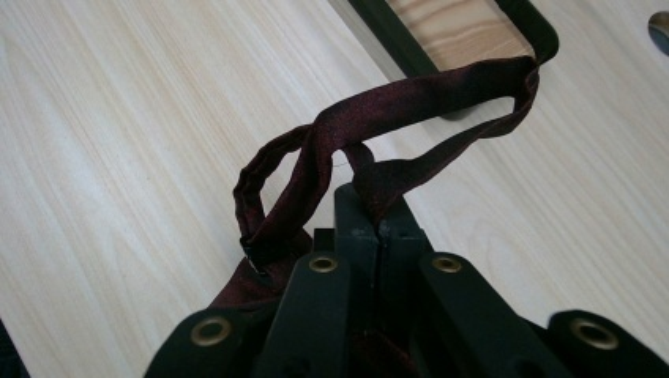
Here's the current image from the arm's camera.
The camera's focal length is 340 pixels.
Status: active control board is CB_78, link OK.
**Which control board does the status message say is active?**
The active control board is CB_78.

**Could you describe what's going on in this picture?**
A dark gripper reaches in from the bottom of the view, with a twisted, looped strip of fabric at its jaws. Beneath is a light table, and part of a dark-rimmed object with a wooden-looking inside shows at the top.

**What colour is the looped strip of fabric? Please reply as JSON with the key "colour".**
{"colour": "dark maroon"}

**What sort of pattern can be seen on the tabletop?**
The tabletop has a pale wood-grain pattern with fine streaks running along it.

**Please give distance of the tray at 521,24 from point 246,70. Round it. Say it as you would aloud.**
Twenty-one centimetres

